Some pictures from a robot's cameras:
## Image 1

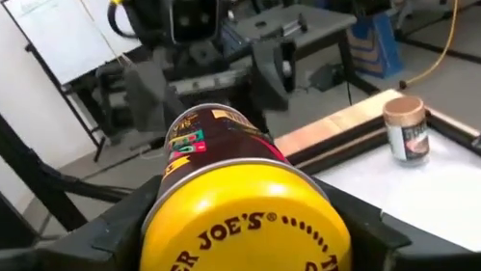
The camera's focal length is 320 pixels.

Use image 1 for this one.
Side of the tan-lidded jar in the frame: right.
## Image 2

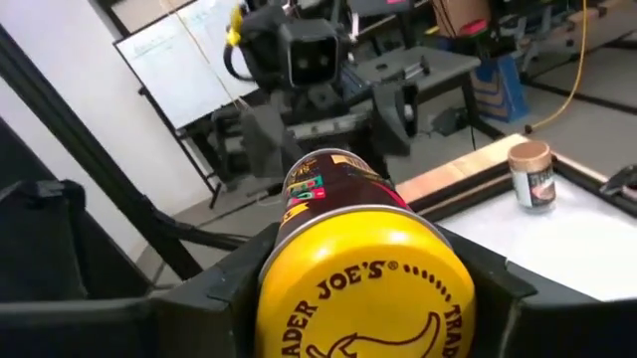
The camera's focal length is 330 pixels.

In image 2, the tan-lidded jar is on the right.
